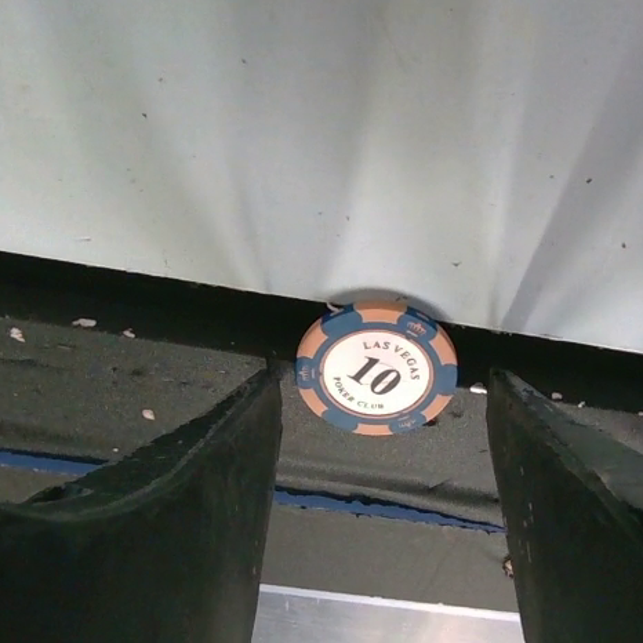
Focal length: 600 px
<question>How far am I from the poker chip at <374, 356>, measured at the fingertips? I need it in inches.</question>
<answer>Around 0.4 inches to the poker chip at <374, 356>.</answer>
